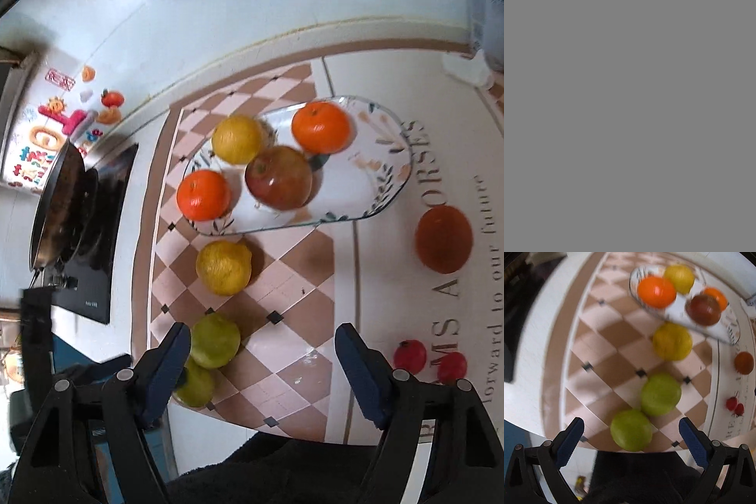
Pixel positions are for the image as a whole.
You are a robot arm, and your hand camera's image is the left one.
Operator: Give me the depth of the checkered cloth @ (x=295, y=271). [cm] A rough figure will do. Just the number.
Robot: 24
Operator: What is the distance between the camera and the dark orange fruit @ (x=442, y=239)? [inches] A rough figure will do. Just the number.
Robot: 5
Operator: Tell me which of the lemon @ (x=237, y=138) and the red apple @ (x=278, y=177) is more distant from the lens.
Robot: lemon
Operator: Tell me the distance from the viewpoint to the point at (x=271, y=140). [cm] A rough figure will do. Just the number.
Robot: 27
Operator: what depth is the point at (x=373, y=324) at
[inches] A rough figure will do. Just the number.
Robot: 7
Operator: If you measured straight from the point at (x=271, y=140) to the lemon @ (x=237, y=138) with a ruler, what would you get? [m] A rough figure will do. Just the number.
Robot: 0.06
